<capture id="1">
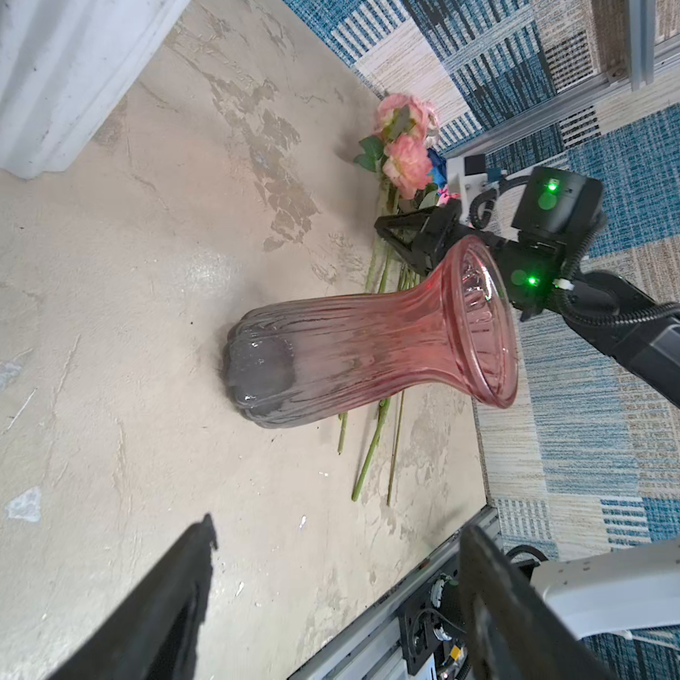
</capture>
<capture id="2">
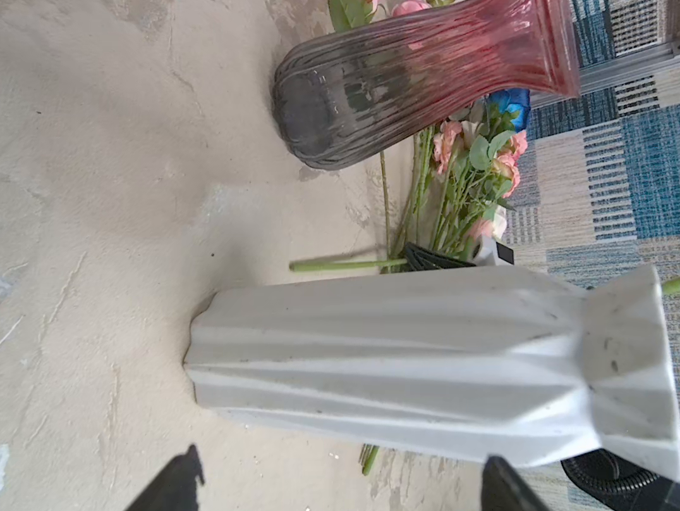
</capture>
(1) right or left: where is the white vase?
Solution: right
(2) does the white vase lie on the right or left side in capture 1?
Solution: left
